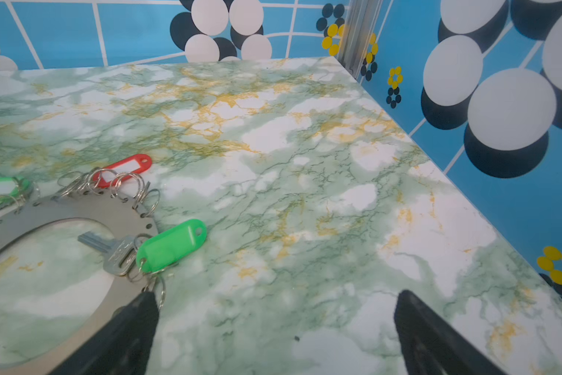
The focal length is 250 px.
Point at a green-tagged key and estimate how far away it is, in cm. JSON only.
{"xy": [173, 245], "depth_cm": 17.1}
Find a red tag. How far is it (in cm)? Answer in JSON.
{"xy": [138, 163], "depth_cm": 23.6}
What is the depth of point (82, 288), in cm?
16.3
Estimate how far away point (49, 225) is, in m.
0.189
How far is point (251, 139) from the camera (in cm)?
27.5
